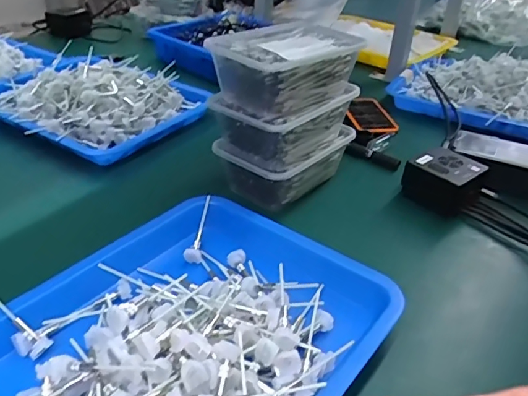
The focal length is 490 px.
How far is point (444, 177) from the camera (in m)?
0.650
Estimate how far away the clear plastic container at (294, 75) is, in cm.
59.5
